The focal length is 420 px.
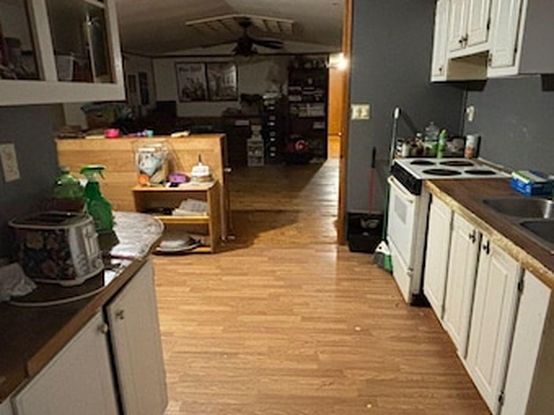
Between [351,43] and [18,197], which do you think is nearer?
[18,197]

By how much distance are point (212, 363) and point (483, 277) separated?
1382mm

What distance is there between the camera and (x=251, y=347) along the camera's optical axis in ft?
7.47

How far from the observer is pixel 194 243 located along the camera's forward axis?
363cm

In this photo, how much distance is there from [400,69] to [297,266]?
1.81 meters

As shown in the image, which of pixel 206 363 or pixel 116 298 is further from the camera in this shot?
pixel 206 363

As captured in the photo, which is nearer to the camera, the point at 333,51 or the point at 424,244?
the point at 424,244

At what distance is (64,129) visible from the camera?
167 inches

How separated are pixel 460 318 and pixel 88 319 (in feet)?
5.50

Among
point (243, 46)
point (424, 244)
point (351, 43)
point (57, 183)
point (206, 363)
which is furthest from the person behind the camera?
point (243, 46)

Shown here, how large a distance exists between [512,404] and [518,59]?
1.49 m

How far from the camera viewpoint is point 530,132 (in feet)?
7.83

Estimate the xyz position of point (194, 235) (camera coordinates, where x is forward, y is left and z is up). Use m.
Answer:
(3.75, 0.74, -0.26)

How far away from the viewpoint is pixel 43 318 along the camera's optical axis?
40.1 inches

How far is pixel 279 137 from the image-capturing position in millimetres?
8176

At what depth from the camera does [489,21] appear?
224 cm

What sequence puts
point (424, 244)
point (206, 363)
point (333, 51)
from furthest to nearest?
point (333, 51), point (424, 244), point (206, 363)

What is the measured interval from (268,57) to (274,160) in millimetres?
2096

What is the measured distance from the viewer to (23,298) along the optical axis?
1117 mm

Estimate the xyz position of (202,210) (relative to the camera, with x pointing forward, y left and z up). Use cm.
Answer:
(356, 63, -4)

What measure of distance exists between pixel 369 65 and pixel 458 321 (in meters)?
2.22

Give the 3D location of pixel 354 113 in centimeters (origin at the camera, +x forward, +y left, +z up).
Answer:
(352, -65, 79)

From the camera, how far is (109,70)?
150 cm
